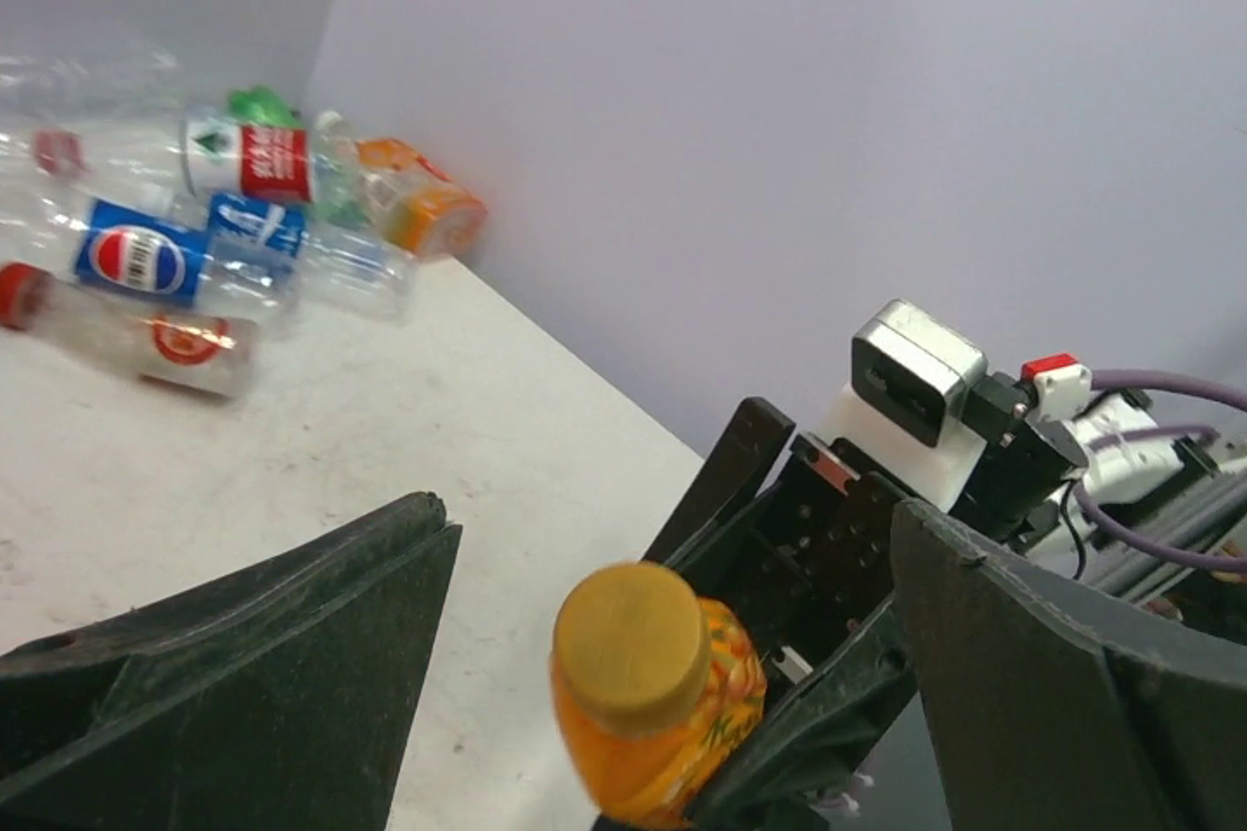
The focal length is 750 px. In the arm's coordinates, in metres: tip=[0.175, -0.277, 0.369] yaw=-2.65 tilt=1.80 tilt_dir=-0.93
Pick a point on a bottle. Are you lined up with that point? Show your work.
Bottle: at (652, 667)
Going straight down, the gripper lands: below the picture
Gap right in the picture ≈ 0.024 m
Gap up in the picture ≈ 0.002 m
Picture right, in the arm's axes = (cos(yaw), sin(yaw)) = (cos(-2.65), sin(-2.65)) = (-0.882, -0.472)
Picture up, in the arm's axes = (-sin(yaw), cos(yaw)) = (0.472, -0.882)
Move = gap right · picture right + gap up · picture up = 0.024 · (-0.882, -0.472) + 0.002 · (0.472, -0.882) = (-0.020, -0.013) m
Goal = tip + move = (0.175, -0.277) + (-0.020, -0.013) = (0.155, -0.290) m
Length of the move = √((-0.020)² + (-0.013)²) = 0.024 m
Lined up (within 0.02 m)? 0.024 ≥ 0.02, so no
